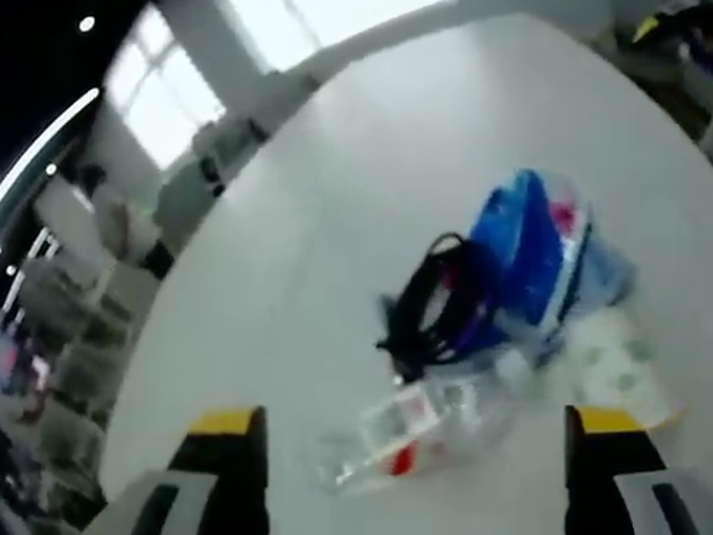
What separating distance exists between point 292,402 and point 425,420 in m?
0.17

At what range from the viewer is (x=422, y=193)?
0.40m

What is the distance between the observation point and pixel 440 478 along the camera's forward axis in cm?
18.0

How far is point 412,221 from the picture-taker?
1.216 feet

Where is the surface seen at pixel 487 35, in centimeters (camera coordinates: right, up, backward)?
(46.1, 93.1, -89.8)

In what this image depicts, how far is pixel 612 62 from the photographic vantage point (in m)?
0.88

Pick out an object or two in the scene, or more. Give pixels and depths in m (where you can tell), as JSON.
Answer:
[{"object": "white table", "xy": [368, 157], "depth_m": 0.553}, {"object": "blue plastic bag", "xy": [536, 253], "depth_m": 0.220}, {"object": "black coiled cable", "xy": [436, 304]}, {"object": "pale packet", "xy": [618, 370], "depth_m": 0.114}]

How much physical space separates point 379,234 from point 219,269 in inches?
14.50

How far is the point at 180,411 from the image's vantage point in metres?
0.39

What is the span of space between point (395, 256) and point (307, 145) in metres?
0.59

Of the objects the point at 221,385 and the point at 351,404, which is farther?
the point at 221,385

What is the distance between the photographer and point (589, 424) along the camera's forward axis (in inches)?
2.83

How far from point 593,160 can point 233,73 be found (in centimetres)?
310.0

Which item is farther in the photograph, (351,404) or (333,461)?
(351,404)

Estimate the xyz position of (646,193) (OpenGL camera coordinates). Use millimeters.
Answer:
(298, 85, -213)

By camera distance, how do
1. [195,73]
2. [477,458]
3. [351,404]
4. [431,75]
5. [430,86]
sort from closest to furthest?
[477,458] < [351,404] < [430,86] < [431,75] < [195,73]

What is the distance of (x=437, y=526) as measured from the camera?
156 millimetres

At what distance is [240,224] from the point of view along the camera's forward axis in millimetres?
676
